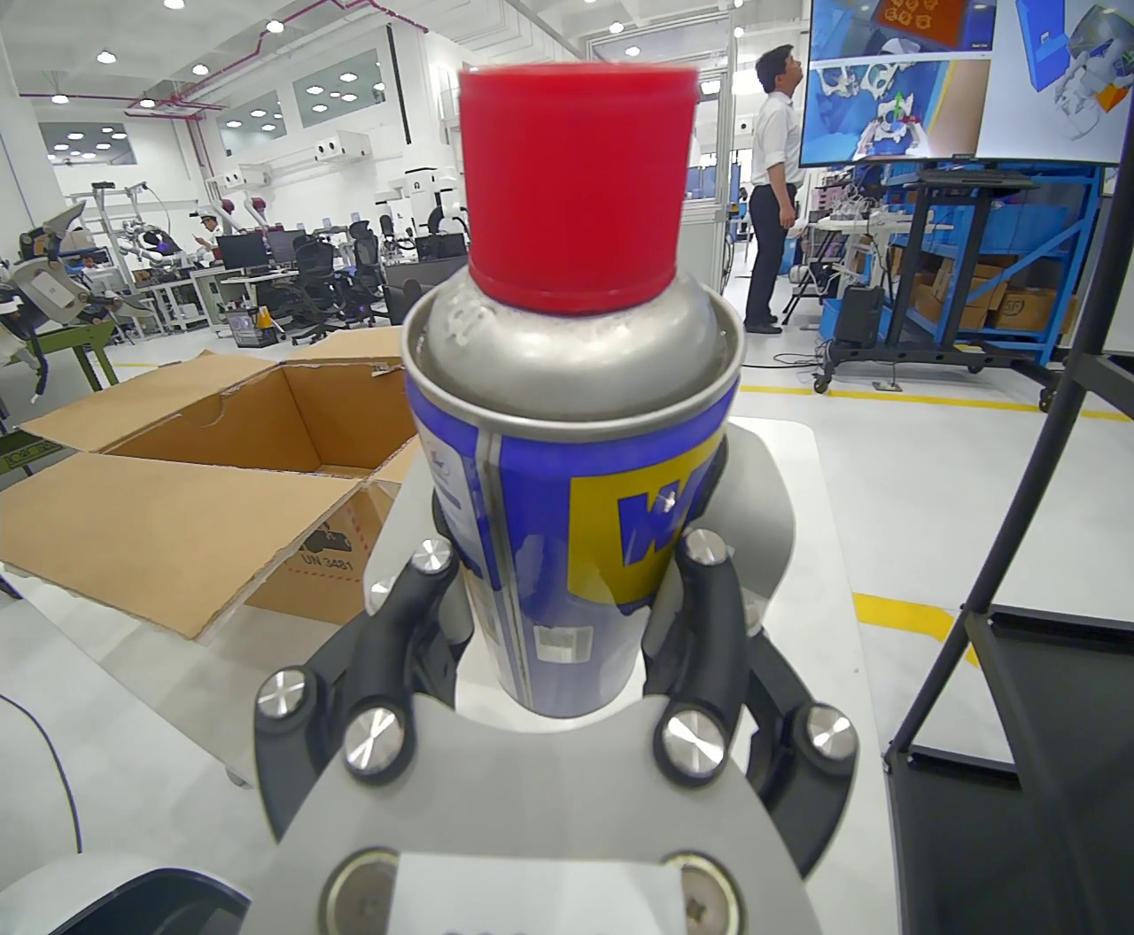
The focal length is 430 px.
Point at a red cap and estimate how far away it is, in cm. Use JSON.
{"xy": [577, 157], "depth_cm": 5.3}
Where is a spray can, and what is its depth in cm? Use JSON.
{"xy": [572, 381], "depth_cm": 6.5}
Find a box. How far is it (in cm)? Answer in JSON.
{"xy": [218, 482], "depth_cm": 27.5}
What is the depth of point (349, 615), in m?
0.356
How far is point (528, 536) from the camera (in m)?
0.080
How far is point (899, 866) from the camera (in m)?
0.583
